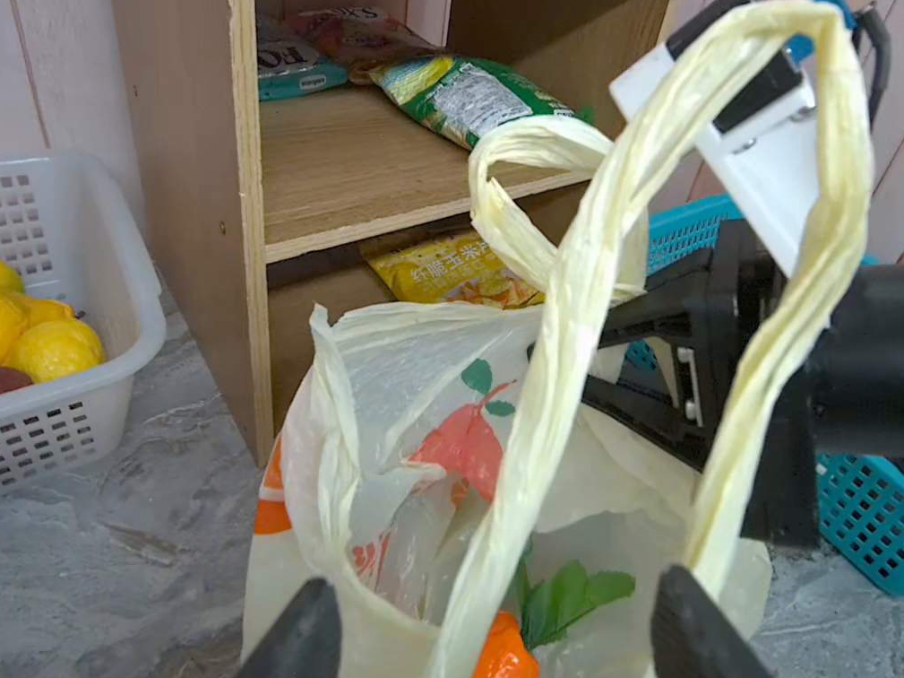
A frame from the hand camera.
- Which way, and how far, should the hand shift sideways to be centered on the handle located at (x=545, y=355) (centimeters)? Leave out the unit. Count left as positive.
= -1.1
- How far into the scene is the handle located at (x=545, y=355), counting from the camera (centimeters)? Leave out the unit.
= 11.8
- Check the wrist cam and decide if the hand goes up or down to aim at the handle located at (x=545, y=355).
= up
